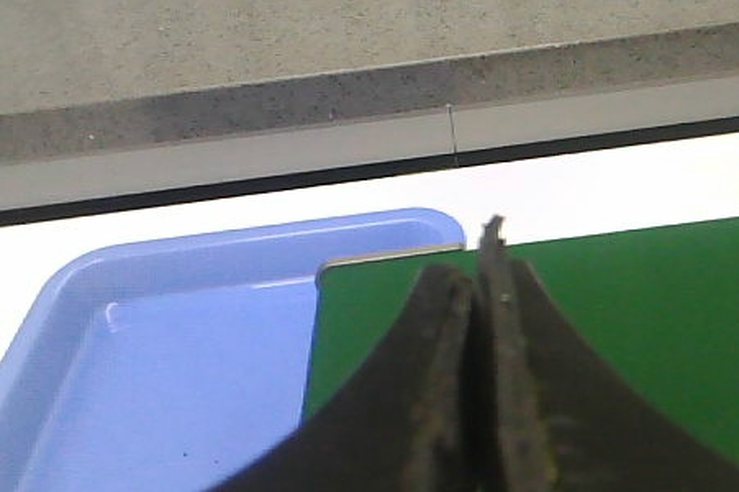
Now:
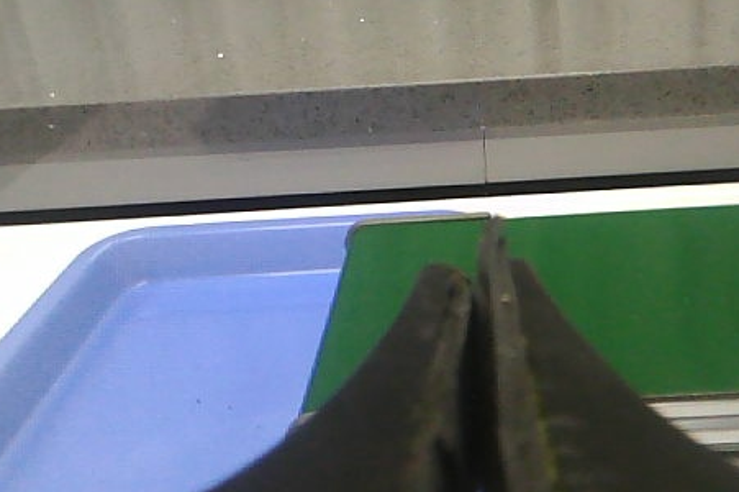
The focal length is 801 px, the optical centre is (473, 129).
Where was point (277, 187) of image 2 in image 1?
[240, 175]
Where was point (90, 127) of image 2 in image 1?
[33, 133]
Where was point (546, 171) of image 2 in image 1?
[517, 139]
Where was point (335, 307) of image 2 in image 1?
[311, 380]
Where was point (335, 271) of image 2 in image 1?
[308, 280]
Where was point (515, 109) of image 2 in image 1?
[481, 84]
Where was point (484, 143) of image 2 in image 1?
[451, 116]
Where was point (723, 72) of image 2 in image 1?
[696, 34]
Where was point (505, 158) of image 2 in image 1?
[474, 130]
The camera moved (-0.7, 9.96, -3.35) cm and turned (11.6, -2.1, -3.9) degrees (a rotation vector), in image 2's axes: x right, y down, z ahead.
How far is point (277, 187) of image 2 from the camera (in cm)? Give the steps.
Same point in image 1: (240, 175)
Lens distortion: small
Without the rotation = (240, 175) rotated by (-11.6, 2.1, 3.9) degrees = (257, 325)
Disparity in y = 325 − 187 = 138 px
Pixels from centre = 325 − 129 = 196 px
Depth = (focal length × move down − pixels from centre × move ahead) / disparity = (801 × 9.96 − 196 × (-3.35)) / 138 = (7977.96 − (-656.6)) / 138 = 8634.56 / 138 = 62.6 cm
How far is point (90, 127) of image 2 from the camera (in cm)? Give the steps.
Same point in image 1: (33, 133)
Lens distortion: small
Without the rotation = (33, 133) rotated by (-11.6, 2.1, 3.9) degrees = (58, 266)
Disparity in y = 266 − 127 = 139 px
Pixels from centre = 266 − 129 = 137 px
Depth = (focal length × move down − pixels from centre × move ahead) / disparity = (801 × 9.96 − 137 × (-3.35)) / 139 = (7977.96 − (-458.95)) / 139 = 8436.91 / 139 = 60.7 cm
